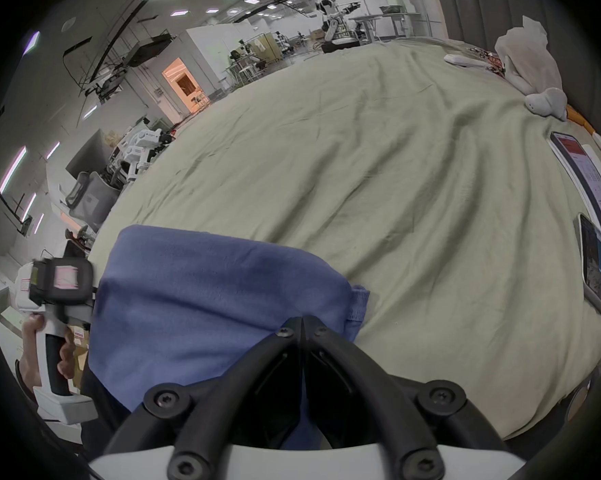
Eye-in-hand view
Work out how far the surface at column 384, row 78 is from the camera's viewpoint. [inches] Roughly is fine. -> 10 inches.
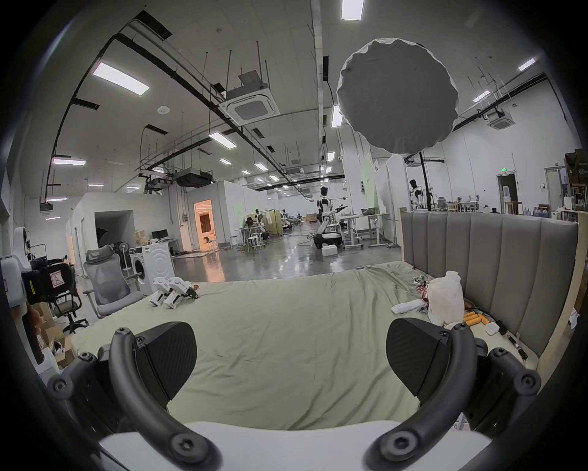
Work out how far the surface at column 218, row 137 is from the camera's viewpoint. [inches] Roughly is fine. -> 159 inches.
